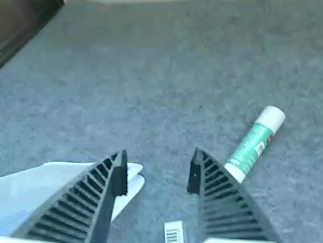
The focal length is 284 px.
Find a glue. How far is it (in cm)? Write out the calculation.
Pixel: (253, 143)
Opposite edges: (245, 135), (263, 148)
Span in pixels = sqrt((263 - 245)**2 + (148 - 135)**2) = 22 px
Actual span ~ 2.0 cm
Distance from the camera = focal length * actual span / span in pixels = 284 * 2.0 / 22 = 25.8 cm
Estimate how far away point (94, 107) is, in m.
0.395
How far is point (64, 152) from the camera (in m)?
0.359
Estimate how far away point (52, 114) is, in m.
0.419
